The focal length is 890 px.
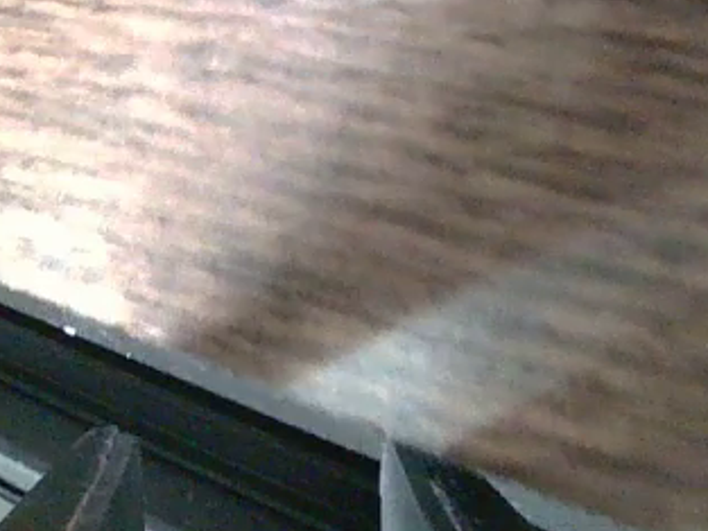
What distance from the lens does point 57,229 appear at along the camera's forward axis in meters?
0.081

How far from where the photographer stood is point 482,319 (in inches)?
2.49

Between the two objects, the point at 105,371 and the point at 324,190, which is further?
the point at 105,371

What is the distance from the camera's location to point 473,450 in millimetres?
76

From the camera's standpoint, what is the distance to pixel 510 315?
0.203 ft

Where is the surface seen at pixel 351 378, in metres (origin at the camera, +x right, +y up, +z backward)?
(0.000, -0.009, -0.077)

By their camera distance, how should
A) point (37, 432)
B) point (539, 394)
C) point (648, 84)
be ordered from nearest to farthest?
point (648, 84), point (539, 394), point (37, 432)

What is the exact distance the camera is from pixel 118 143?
67 millimetres

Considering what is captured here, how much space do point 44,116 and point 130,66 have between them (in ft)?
0.043

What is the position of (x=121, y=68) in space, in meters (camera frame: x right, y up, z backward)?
(-0.017, 0.014, -0.061)

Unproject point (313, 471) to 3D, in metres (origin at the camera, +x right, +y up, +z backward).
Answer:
(-0.006, -0.028, -0.126)

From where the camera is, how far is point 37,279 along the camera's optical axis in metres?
0.091

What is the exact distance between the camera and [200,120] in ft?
0.201

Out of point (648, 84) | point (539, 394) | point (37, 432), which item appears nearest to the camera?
point (648, 84)

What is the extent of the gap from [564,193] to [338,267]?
0.020 metres

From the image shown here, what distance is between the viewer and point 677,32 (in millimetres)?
42

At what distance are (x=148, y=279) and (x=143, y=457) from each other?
0.187ft

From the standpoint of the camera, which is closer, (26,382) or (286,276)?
(286,276)

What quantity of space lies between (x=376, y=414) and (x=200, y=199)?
0.99 inches

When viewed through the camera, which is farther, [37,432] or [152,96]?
[37,432]

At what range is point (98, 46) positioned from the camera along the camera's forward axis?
0.197 feet
